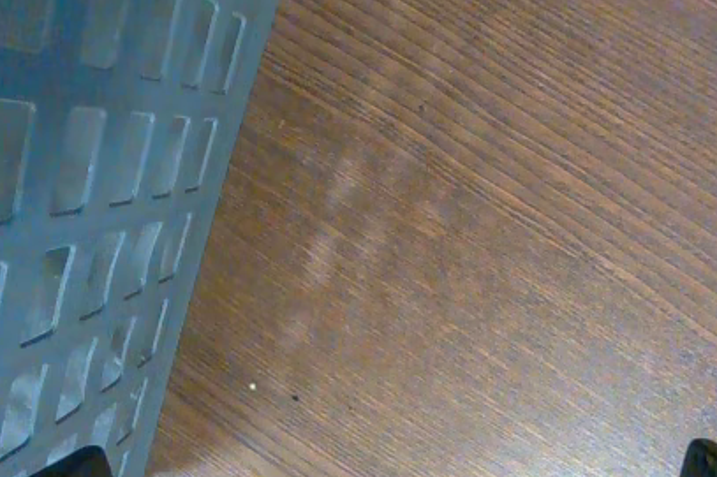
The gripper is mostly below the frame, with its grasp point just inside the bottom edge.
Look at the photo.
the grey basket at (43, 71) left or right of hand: left
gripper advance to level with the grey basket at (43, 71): 0.049m
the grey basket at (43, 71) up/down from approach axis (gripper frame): up 0.058m
